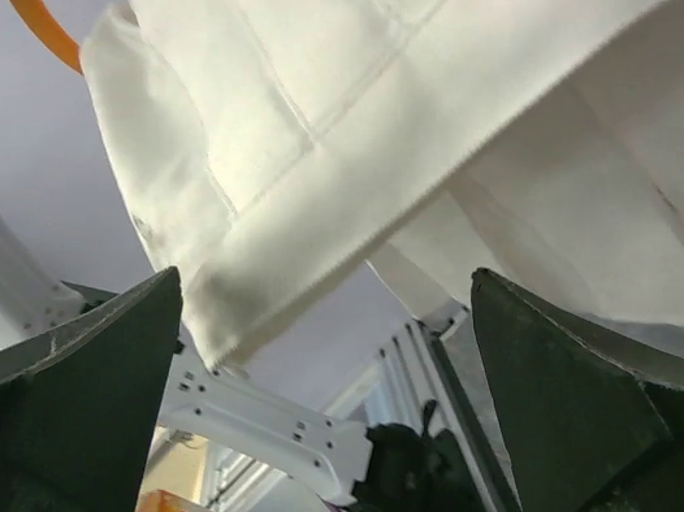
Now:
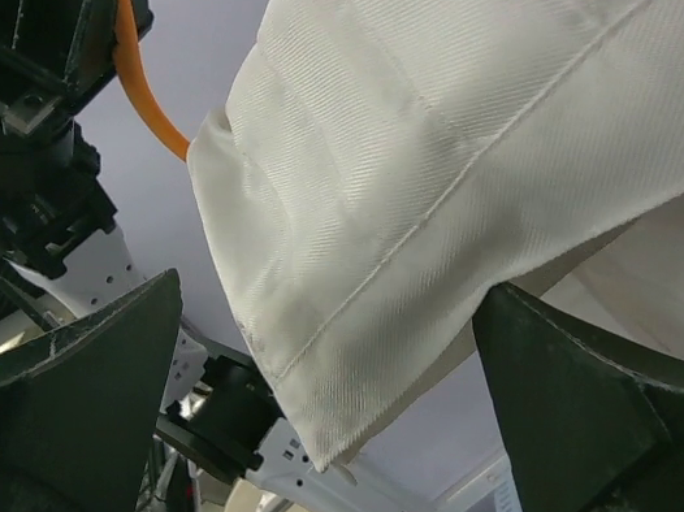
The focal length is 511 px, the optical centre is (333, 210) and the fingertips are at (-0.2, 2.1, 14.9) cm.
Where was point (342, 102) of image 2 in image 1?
out of view
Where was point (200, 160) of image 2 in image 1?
[101, 54]
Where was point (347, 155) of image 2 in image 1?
[275, 38]
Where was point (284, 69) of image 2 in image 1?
out of view
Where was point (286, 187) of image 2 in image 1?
[200, 78]
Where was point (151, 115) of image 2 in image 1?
[33, 11]
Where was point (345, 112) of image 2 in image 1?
out of view
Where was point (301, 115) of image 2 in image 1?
out of view
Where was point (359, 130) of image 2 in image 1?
[290, 11]
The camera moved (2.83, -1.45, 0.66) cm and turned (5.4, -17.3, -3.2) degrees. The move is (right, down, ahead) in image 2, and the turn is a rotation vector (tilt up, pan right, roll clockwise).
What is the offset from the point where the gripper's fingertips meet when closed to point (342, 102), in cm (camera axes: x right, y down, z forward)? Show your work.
Match in image 1: out of view, so can't triangulate
Depth: about 13.7 cm
Right of the camera = (x - centre x) * depth / focal length = (342 - 333) * 13.7 / 511 = 0.2 cm
Down from the camera = (y - centre y) * depth / focal length = (102 - 210) * 13.7 / 511 = -2.9 cm
Offset = (right, down, depth) - fingertips = (0.2, -2.9, 13.7) - (-0.2, 2.1, 14.9) = (0.4, -5.0, -1.2) cm
Between the fingers? no
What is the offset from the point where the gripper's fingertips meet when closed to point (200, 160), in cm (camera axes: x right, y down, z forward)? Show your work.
Match in image 1: (101, 54)
Lens distortion: small
Corrected for the turn = (101, 54) rotated by (-5.4, 17.3, 3.2) degrees = (279, 108)
Shift in x = 279 - 200 = 79 px
Pixels from centre = 279 - 333 = -54 px
Depth = (focal length * move right - pixels from centre * move ahead) / shift = (511 * 2.83 - (-54) * 0.66) / 79 = (1446.13 - (-35.64)) / 79 = 1481.77 / 79 = 18.8 cm
Right of the camera = (x - centre x) * depth / focal length = (200 - 333) * 18.8 / 511 = -4.9 cm
Down from the camera = (y - centre y) * depth / focal length = (160 - 210) * 18.8 / 511 = -1.8 cm
Offset = (right, down, depth) - fingertips = (-4.9, -1.8, 18.8) - (-0.2, 2.1, 14.9) = (-4.7, -3.9, 3.9) cm
Between the fingers? no
